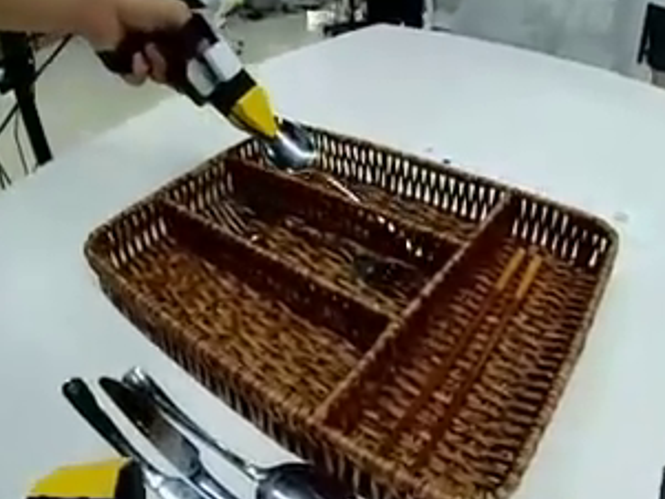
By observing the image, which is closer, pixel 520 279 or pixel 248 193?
pixel 520 279

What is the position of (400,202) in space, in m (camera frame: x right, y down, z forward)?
(0.064, -0.045, 0.432)

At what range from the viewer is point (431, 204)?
1.367ft

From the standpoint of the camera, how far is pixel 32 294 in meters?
0.382

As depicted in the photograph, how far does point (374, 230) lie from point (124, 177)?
34.6 cm

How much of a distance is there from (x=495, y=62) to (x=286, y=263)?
2.369 feet

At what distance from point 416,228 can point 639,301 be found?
0.198 m

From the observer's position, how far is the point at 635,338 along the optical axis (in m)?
0.294

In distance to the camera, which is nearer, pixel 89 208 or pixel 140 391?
pixel 140 391

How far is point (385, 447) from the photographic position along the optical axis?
0.801ft

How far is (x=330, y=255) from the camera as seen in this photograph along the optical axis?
37.8 cm

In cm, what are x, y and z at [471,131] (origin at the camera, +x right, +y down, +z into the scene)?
(17.5, -15.3, 56.5)

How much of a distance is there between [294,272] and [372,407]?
0.102 metres

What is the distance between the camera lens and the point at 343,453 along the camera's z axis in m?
0.209

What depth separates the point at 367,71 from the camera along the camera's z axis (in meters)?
0.775

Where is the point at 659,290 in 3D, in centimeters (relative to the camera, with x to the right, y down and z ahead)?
(27.9, 3.4, 33.0)

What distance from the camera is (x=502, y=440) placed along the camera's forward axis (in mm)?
238

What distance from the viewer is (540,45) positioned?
36.05 inches

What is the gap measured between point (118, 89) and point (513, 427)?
12.619 ft

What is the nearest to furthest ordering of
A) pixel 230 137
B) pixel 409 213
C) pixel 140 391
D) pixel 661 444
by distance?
pixel 661 444 < pixel 140 391 < pixel 409 213 < pixel 230 137

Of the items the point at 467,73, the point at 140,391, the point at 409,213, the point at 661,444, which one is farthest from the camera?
the point at 467,73

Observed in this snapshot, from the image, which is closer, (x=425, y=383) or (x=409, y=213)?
(x=425, y=383)

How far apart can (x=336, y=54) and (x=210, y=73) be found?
1.898 feet
